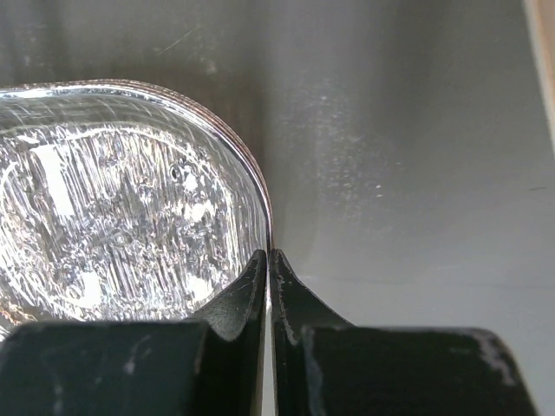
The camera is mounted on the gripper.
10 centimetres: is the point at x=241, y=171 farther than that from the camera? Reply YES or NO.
YES
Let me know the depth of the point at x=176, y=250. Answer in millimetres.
168 millimetres
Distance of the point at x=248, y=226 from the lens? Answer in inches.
6.4 inches
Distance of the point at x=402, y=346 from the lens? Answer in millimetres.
32 millimetres
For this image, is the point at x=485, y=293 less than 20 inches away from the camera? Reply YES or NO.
YES
